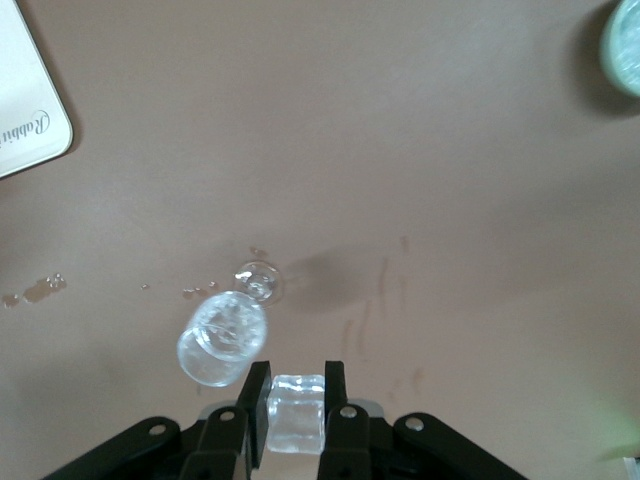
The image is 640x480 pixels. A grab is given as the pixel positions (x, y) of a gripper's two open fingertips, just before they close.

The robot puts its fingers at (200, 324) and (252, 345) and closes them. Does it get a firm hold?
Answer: No

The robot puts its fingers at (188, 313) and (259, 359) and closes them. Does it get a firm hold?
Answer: Yes

